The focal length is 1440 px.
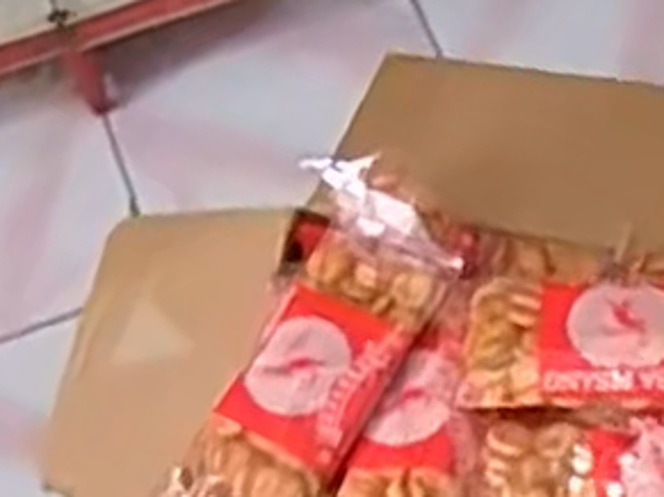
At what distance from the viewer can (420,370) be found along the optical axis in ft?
2.508

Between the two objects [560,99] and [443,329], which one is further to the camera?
[560,99]

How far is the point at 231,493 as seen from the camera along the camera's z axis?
749 mm

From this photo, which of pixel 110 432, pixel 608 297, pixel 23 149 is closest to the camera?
pixel 608 297

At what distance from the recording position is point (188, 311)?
89.2 cm

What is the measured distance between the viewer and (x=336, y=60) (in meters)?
1.307

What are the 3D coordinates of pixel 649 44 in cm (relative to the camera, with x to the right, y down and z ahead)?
(28.6, -18.4, 128.3)

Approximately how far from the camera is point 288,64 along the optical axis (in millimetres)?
1297

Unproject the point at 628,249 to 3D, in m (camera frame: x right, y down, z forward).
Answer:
(0.171, 0.001, 0.822)

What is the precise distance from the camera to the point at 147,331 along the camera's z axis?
34.52 inches

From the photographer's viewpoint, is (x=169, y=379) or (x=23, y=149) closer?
(x=169, y=379)

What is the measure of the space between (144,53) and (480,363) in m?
0.629

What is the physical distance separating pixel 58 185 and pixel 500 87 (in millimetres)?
497

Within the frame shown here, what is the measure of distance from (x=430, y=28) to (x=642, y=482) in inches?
27.44

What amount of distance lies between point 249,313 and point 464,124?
0.180 m

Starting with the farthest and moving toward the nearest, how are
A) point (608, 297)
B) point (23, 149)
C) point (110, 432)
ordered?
point (23, 149) > point (110, 432) > point (608, 297)

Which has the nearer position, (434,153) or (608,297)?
(608,297)

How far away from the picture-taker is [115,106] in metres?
1.275

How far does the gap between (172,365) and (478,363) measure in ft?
0.732

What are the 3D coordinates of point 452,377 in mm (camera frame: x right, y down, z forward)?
(63, 67, 751)

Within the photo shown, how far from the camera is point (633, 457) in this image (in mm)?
711

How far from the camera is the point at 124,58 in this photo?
1262mm

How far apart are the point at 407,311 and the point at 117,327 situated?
7.70 inches
